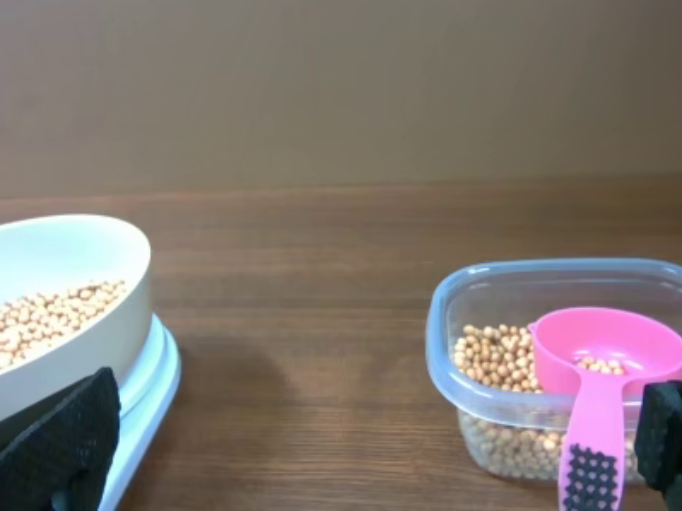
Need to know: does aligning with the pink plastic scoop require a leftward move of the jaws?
No.
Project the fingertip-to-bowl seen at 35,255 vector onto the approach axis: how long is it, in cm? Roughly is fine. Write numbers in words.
Twenty-five centimetres.
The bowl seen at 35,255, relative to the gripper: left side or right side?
Left.
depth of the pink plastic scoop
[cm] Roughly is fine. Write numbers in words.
Thirty-one centimetres.
